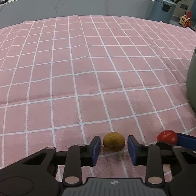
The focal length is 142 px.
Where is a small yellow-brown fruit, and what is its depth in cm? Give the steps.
Pixel: (113, 141)
Endpoints: (114, 131), (114, 151)
Span in pixels = 151 − 131 = 20 px
Actual span ≈ 2.4 cm
Distance = focal length × actual span ÷ span in pixels = 142 × 2.4 ÷ 20 = 17.0 cm
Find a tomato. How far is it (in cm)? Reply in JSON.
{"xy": [167, 136], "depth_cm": 17.0}
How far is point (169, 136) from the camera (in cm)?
16.9
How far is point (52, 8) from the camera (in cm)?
114.0
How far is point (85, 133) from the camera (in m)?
0.179
